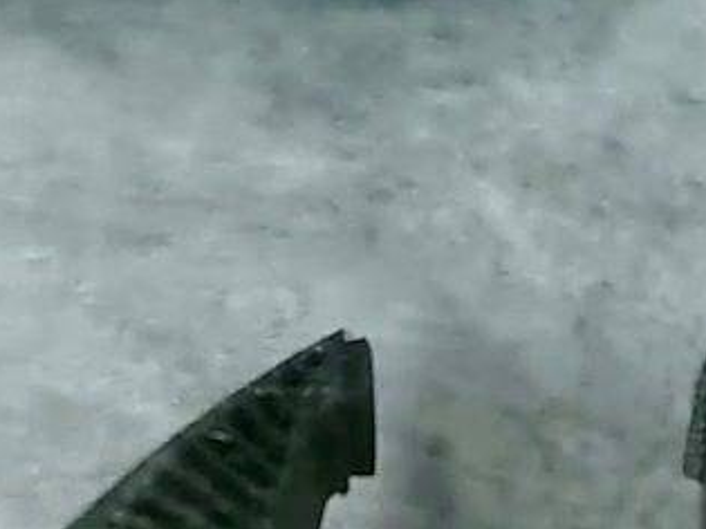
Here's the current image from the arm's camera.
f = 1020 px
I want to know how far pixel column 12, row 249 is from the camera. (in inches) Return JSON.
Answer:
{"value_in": 5.7}
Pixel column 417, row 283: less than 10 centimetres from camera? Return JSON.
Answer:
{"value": false}
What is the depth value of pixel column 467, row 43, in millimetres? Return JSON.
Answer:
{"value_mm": 143}
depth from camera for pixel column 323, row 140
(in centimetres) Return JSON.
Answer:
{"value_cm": 14.3}
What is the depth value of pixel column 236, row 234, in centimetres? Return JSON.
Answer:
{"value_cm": 14.4}
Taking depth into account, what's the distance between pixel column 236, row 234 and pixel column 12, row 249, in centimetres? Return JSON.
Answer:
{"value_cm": 3.1}
